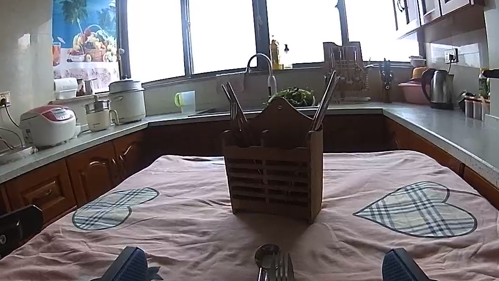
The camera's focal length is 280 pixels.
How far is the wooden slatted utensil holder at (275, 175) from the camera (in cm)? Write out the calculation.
True span: about 18.6 cm
Edges: (271, 213), (273, 99)
Apparent span = sqrt((273 - 271)^2 + (213 - 99)^2) = 114 px
Depth = focal length * true span / apparent span = 280 * 18.6 / 114 = 45.7 cm
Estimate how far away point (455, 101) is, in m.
1.323
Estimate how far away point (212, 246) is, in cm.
37.7
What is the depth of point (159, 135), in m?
1.723
